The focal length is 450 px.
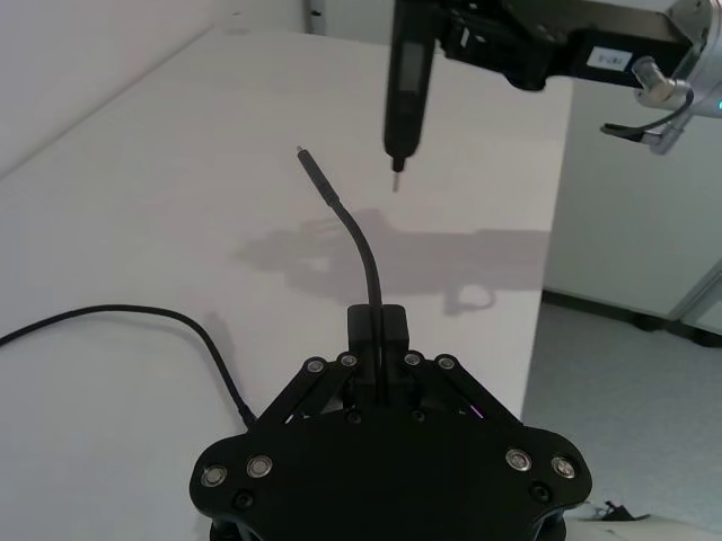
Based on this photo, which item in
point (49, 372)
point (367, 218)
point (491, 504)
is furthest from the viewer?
point (367, 218)

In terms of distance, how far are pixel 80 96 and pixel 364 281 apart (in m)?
0.422

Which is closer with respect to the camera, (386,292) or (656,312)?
(386,292)

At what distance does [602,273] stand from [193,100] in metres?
0.956

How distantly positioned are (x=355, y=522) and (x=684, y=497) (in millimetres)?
1113

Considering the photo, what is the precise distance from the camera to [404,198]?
39.9cm

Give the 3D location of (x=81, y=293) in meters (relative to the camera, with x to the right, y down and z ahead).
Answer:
(-0.210, 0.016, 0.332)

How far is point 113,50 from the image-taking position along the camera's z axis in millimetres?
529

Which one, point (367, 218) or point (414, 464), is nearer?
point (414, 464)

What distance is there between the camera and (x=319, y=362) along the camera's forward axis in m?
0.145

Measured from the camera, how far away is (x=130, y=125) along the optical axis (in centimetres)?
49.0

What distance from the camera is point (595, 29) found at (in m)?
0.212

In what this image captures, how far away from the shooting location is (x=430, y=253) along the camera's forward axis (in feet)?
1.162

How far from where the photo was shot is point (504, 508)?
0.292ft

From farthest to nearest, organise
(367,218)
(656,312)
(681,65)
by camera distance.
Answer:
1. (656,312)
2. (367,218)
3. (681,65)

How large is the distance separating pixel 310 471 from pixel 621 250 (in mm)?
1077

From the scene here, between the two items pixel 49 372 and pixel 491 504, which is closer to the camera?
pixel 491 504

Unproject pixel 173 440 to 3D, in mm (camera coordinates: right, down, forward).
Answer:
(-110, 99, 259)

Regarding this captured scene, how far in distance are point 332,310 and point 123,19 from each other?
473 millimetres

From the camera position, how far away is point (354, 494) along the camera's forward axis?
93 millimetres

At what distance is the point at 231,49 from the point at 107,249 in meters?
0.401

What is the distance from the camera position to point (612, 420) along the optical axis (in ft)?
3.259

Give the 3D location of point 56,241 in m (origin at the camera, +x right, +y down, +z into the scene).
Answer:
(-0.254, -0.026, 0.368)
